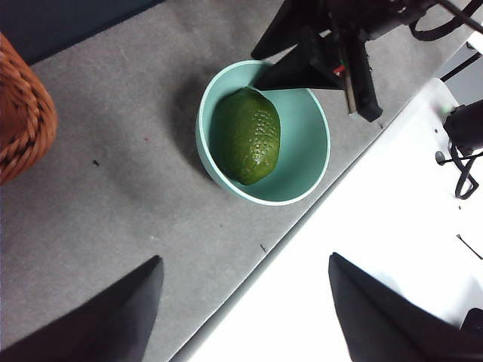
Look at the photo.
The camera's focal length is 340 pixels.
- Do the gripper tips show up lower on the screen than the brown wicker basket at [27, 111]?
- Yes.
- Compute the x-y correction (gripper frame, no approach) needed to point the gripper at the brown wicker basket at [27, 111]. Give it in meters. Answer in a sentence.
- The alignment correction needed for the brown wicker basket at [27, 111] in the gripper's own frame is 0.125 m left and 0.040 m up.
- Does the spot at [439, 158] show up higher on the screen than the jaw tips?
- Yes.
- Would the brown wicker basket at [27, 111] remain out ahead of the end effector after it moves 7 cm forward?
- yes
